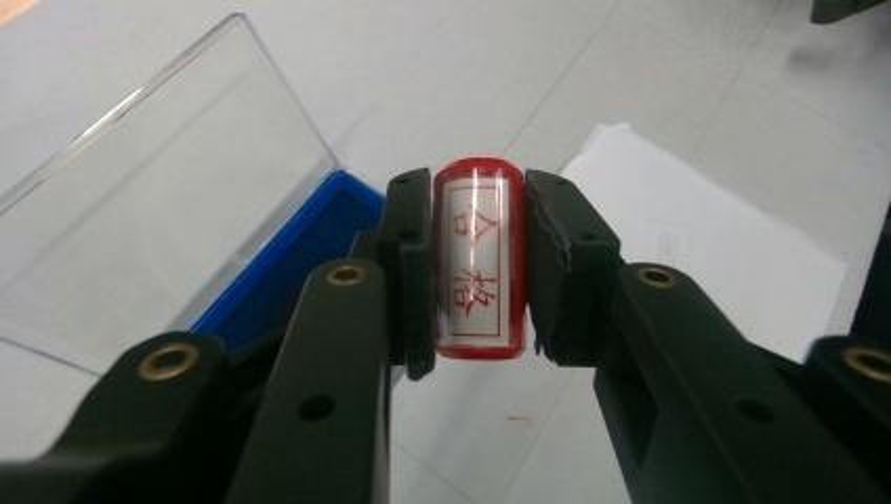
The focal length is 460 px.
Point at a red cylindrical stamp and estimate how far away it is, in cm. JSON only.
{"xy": [478, 185], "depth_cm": 10.6}
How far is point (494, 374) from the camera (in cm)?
21.3
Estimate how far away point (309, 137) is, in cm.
25.6
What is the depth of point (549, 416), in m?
0.21
